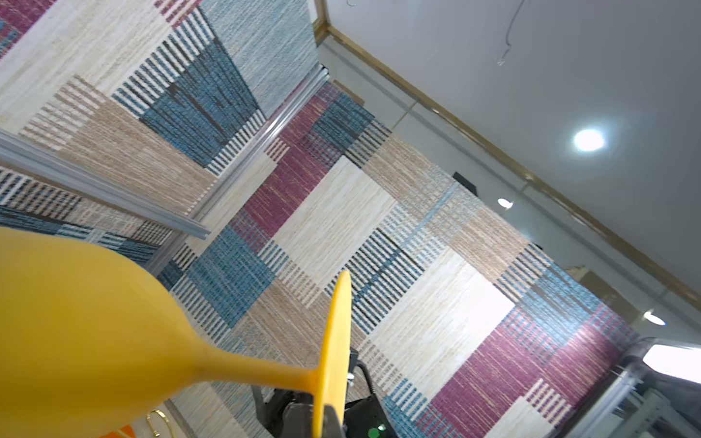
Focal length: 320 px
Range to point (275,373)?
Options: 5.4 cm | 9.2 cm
9.2 cm
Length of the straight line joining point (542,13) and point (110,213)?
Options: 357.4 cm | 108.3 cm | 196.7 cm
196.7 cm
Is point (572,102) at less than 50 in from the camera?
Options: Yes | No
No
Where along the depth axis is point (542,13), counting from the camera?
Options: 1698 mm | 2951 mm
1698 mm
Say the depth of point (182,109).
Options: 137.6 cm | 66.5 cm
66.5 cm
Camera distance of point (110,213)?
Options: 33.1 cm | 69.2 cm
69.2 cm
